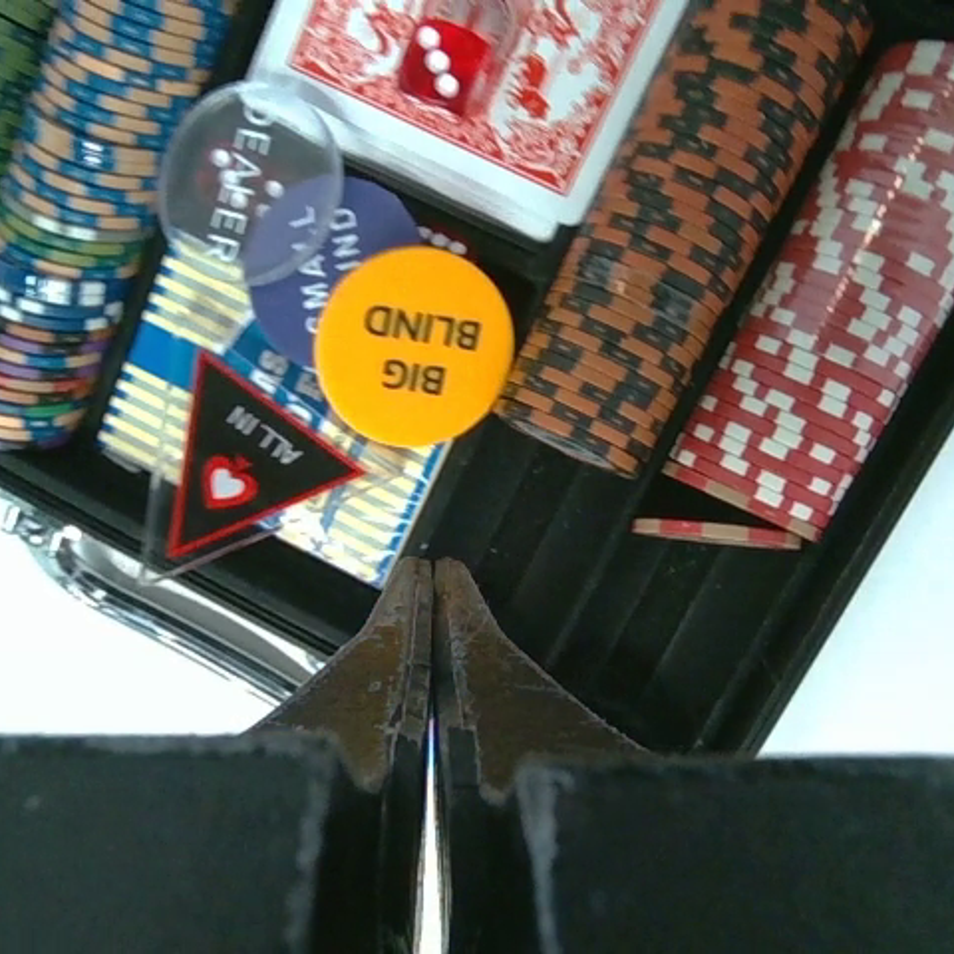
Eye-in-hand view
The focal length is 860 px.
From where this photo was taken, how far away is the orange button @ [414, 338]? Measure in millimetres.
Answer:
Roughly 205 millimetres.
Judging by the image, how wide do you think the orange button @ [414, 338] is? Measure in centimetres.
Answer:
Roughly 4.8 centimetres.
